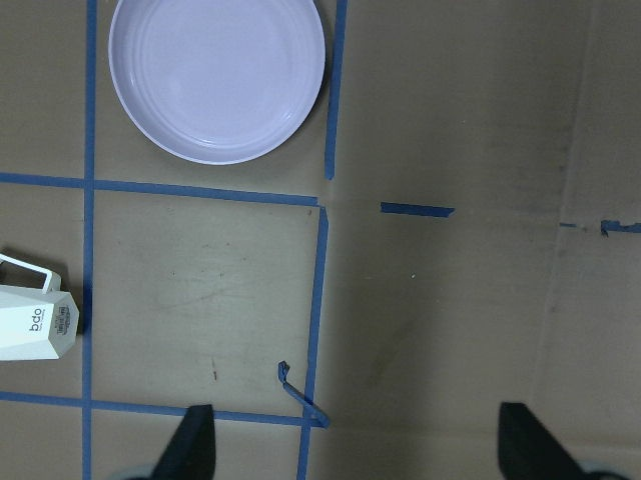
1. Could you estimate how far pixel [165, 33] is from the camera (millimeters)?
approximately 441 millimeters
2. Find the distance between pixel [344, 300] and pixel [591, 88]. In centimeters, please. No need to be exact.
approximately 32 centimeters
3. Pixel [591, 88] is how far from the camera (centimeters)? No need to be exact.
approximately 45 centimeters
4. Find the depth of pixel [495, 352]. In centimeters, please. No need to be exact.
approximately 49 centimeters
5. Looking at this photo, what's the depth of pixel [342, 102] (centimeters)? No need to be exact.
approximately 45 centimeters
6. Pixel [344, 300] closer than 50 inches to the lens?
yes
